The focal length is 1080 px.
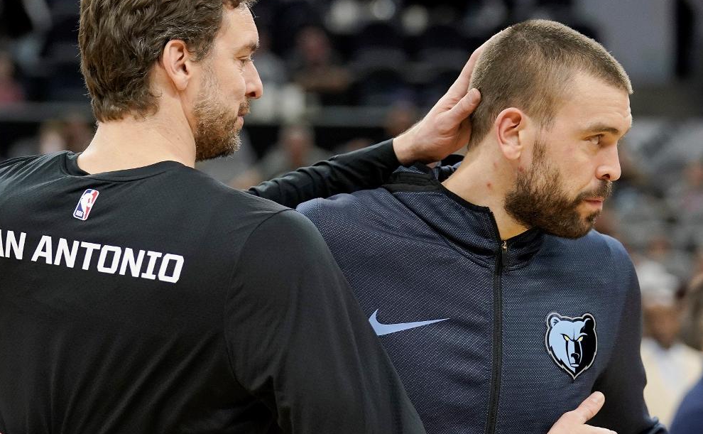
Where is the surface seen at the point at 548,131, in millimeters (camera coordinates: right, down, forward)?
(400, -174, 2188)

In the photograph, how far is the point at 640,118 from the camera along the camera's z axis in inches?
484

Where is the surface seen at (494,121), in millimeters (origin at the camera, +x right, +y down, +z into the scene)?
(302, -202, 2276)

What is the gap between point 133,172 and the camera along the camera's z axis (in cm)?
183

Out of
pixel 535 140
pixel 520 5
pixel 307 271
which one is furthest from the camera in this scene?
pixel 520 5

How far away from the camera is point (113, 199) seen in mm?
1805

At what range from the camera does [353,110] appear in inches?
428

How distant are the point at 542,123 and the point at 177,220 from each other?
83 centimetres

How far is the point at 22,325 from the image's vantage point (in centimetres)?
186

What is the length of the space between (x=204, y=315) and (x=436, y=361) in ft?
2.02

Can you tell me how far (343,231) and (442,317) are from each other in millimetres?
271

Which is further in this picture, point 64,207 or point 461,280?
point 461,280

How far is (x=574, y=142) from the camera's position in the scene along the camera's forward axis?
7.12 ft

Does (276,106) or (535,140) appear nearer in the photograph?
(535,140)

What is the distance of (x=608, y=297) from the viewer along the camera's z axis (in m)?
2.31

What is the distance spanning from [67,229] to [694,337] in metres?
3.56

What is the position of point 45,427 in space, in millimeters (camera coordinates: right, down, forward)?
(-516, 355, 1852)

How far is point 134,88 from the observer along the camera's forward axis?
1.87 metres

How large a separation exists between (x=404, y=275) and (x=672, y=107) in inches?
448

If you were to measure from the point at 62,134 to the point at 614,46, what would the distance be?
754cm

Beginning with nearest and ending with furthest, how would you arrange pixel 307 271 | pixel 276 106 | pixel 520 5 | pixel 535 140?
pixel 307 271
pixel 535 140
pixel 276 106
pixel 520 5

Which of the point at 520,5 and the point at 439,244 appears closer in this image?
the point at 439,244

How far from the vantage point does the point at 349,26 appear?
40.7 ft
